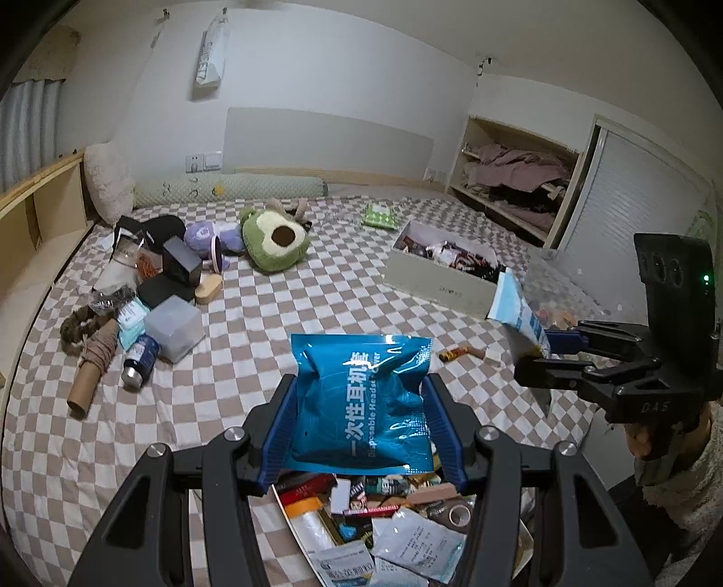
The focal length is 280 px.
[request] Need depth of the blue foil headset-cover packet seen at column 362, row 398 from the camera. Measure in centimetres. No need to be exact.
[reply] ~11 centimetres
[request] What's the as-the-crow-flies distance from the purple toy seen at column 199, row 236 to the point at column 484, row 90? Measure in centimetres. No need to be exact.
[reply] ~179 centimetres
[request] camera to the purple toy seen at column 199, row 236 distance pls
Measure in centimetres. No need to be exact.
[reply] ~61 centimetres
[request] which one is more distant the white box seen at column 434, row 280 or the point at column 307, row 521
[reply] the white box seen at column 434, row 280
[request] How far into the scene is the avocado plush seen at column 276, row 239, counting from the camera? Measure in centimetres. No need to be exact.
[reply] ~67 centimetres
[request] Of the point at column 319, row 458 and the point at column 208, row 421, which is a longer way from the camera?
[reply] the point at column 208, row 421
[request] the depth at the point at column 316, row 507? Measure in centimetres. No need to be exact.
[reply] ~26 centimetres
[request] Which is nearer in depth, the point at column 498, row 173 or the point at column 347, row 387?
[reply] the point at column 347, row 387
